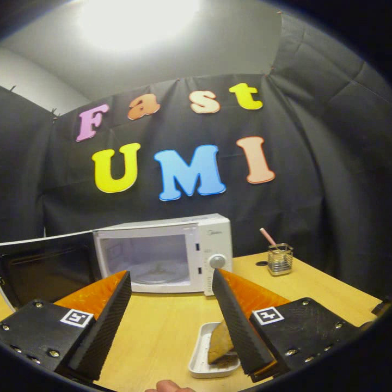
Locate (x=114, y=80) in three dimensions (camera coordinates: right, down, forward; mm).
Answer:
(-1044, -1878, 1778)

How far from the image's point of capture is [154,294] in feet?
1.513

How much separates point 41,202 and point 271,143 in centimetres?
154.5

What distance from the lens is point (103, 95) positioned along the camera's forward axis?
2.040m

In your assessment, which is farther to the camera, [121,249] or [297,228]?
[297,228]

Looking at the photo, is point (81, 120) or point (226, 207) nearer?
point (226, 207)

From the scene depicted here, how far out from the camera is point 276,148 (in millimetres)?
882

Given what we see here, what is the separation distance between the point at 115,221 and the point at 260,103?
1.208m

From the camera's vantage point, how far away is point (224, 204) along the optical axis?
88.1 cm

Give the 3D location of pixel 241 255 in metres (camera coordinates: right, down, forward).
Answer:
(0.235, 0.338, 0.841)

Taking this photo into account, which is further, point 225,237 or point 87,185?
point 87,185

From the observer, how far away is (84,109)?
40.96 inches

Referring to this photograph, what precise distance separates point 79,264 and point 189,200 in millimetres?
620

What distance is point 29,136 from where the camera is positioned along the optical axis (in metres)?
0.798

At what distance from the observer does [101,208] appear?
3.029ft

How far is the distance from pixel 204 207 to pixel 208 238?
472 mm

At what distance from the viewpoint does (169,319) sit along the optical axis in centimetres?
32.5

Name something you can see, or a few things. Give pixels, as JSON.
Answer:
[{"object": "food", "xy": [220, 344]}, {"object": "tray", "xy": [200, 359]}, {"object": "microwave", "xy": [167, 255]}]
